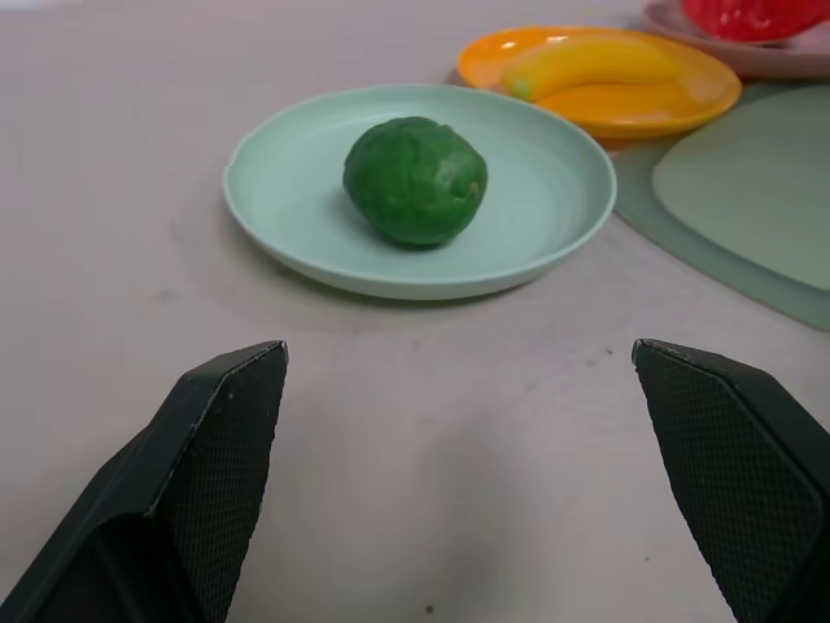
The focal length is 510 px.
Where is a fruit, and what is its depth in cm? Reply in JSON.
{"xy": [413, 175], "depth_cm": 20.3}
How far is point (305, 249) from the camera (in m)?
0.222
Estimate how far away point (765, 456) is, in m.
0.065
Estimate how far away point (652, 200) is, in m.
0.262
